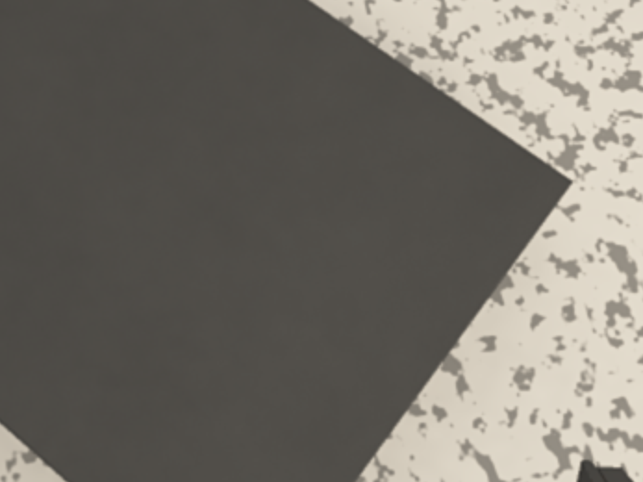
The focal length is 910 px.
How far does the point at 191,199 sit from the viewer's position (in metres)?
0.249

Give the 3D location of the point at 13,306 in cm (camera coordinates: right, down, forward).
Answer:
(-8.0, 1.7, 23.1)

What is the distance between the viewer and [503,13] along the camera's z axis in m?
0.324

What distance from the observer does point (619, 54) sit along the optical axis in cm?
32.4

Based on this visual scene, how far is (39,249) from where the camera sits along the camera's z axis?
9.36 inches

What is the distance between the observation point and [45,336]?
0.754 ft

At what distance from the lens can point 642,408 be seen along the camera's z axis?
280 mm

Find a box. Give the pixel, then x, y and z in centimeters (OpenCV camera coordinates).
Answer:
(156,221), at (-4.5, -0.5, 24.5)

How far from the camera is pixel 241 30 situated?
271 millimetres

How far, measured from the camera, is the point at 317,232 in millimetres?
251
